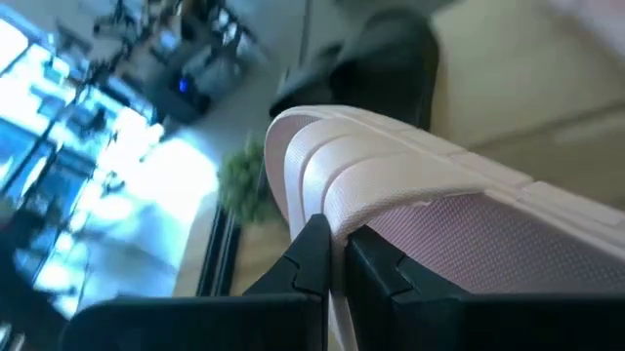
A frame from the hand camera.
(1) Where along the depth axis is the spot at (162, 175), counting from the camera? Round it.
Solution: Approximately 3.2 m.
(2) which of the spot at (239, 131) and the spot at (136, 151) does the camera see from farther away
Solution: The spot at (136, 151).
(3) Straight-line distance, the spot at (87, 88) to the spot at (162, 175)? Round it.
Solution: Approximately 1.2 m.
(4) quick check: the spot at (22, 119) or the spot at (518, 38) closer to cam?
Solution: The spot at (518, 38).
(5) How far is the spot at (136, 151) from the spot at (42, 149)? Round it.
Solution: Approximately 0.8 m.
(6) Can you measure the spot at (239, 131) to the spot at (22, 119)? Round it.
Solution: Approximately 2.2 m.
